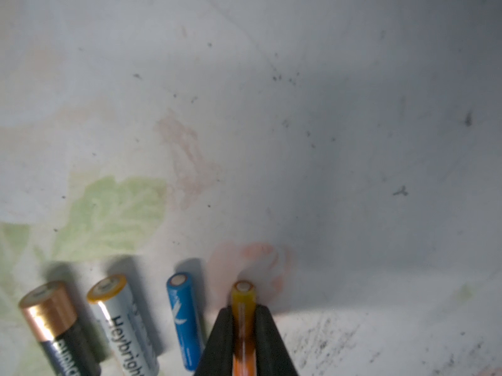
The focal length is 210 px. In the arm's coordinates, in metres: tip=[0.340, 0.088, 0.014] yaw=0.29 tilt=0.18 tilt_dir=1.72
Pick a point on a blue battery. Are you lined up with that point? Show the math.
Blue battery: pixel (180, 290)
Where the gripper would land: (238, 313)
Offset right in the picture ~ -0.023 m
Offset up in the picture ~ 0.017 m
Picture right, in the arm's axes = (cos(yaw), sin(yaw)) = (cos(0.29), sin(0.29)) = (0.958, 0.286)
Picture up, in the arm's axes = (-sin(yaw), cos(yaw)) = (-0.286, 0.958)
Move = offset right * picture right + offset up * picture up = -0.023 * (0.958, 0.286) + 0.017 * (-0.286, 0.958) = (-0.027, 0.010) m
Goal = tip + move = (0.340, 0.088) + (-0.027, 0.010) = (0.313, 0.098) m
Length of the move = sqrt((-0.027)**2 + 0.010**2) = 0.029 m
Lined up (within 0.02 m)? 0.029 >= 0.02, so no
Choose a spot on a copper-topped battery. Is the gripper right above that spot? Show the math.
Copper-topped battery: pixel (46, 307)
Where the gripper would land: (238, 313)
Offset right in the picture ~ -0.074 m
Offset up in the picture ~ 0.013 m
Picture right, in the arm's axes = (cos(yaw), sin(yaw)) = (cos(0.29), sin(0.29)) = (0.958, 0.286)
Picture up, in the arm's axes = (-sin(yaw), cos(yaw)) = (-0.286, 0.958)
Move = offset right * picture right + offset up * picture up = -0.074 * (0.958, 0.286) + 0.013 * (-0.286, 0.958) = (-0.075, -0.009) m
Goal = tip + move = (0.340, 0.088) + (-0.075, -0.009) = (0.265, 0.079) m
Length of the move = sqrt((-0.075)**2 + (-0.009)**2) = 0.076 m
Lined up (within 0.02 m)? 0.076 >= 0.02, so no
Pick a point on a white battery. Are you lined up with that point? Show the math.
White battery: pixel (111, 302)
Where the gripper would land: (238, 313)
Offset right in the picture ~ -0.049 m
Offset up in the picture ~ 0.016 m
Picture right, in the arm's axes = (cos(yaw), sin(yaw)) = (cos(0.29), sin(0.29)) = (0.958, 0.286)
Picture up, in the arm's axes = (-sin(yaw), cos(yaw)) = (-0.286, 0.958)
Move = offset right * picture right + offset up * picture up = -0.049 * (0.958, 0.286) + 0.016 * (-0.286, 0.958) = (-0.052, 0.001) m
Goal = tip + move = (0.340, 0.088) + (-0.052, 0.001) = (0.288, 0.089) m
Length of the move = sqrt((-0.052)**2 + 0.001**2) = 0.052 m
Lined up (within 0.02 m)? 0.052 >= 0.02, so no
